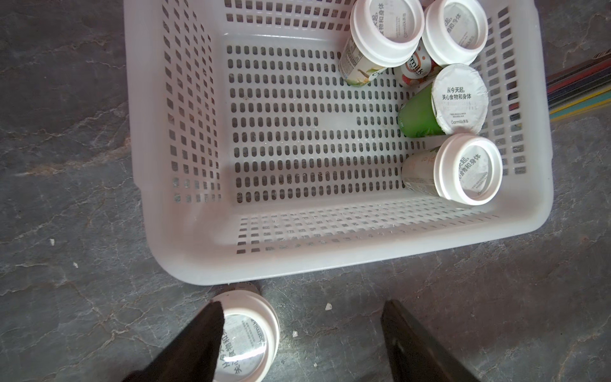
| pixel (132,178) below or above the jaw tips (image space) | above |
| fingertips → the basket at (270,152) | 18.5 cm |
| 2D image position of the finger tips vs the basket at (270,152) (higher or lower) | lower |
